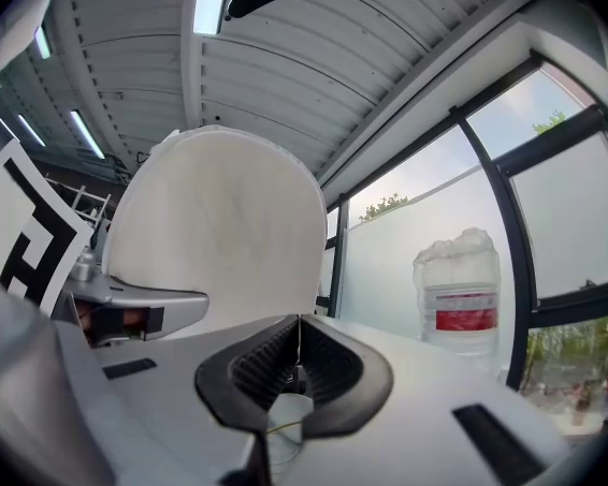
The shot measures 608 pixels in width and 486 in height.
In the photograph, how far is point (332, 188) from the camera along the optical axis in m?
2.190

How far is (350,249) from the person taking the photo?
6.413 feet

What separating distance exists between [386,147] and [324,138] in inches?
28.90

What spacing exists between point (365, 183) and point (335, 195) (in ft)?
1.831

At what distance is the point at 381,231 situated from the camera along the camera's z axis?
1.544 m

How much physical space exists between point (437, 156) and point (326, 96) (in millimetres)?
1159

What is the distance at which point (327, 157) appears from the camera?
2.020 meters

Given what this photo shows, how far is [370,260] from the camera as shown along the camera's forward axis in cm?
160.7

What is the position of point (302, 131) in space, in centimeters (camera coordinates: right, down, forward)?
(-1.1, -131.1, 167.7)

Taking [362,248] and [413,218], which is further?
[362,248]

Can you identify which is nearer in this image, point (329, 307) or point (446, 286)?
point (446, 286)

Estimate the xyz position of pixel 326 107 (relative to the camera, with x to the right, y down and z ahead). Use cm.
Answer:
(23.5, -137.5, 135.4)

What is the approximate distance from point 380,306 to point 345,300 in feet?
1.696

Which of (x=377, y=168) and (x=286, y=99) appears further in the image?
(x=377, y=168)

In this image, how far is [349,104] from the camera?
127.7cm

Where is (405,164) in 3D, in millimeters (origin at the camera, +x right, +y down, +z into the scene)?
(1023, -774, 1386)

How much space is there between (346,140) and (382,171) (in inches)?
22.08

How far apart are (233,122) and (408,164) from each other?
2.028 m

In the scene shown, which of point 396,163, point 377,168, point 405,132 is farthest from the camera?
point 377,168

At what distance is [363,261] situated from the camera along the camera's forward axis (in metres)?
1.696

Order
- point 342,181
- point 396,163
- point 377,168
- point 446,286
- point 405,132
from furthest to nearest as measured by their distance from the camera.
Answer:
point 342,181, point 377,168, point 396,163, point 405,132, point 446,286

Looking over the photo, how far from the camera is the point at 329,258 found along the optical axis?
2.413 meters

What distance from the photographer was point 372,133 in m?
1.364
